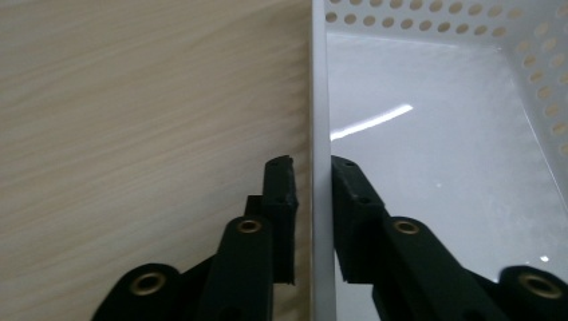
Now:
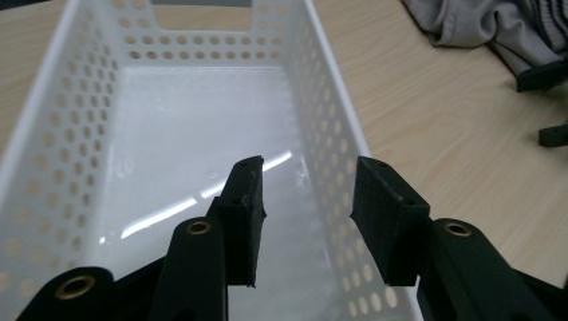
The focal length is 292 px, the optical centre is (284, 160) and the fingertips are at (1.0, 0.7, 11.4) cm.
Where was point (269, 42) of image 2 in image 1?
[504, 13]
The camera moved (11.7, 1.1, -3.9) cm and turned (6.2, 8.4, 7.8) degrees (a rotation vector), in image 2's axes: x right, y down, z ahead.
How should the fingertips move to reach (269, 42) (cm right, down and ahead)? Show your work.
Match in image 1: (504, 13)
Lens distortion: small
Without the rotation = (504, 13) rotated by (-6.2, -8.4, -7.8) degrees = (418, 39)
Disparity in x = 418 − 269 = 149 px
Pixels from centre = 418 − 284 = 134 px
Depth = (focal length × move right − pixels from centre × move ahead) ÷ disparity = (292 × 11.7 − 134 × (-3.9)) ÷ 149 = (3416.4 − (-522.6)) ÷ 149 = 3939 ÷ 149 = 26.4 cm
Right of the camera = (x − centre x) × depth ÷ focal length = (269 − 284) × 26.4 ÷ 292 = -1.4 cm
Down from the camera = (y − centre y) × depth ÷ focal length = (42 − 160) × 26.4 ÷ 292 = -10.7 cm
Offset = (right, down, depth) − fingertips = (-1.4, -10.7, 26.4) − (1.0, 0.7, 11.4) = (-2.4, -11.4, 15.0) cm
If I closed now, would that point be between the fingertips? no
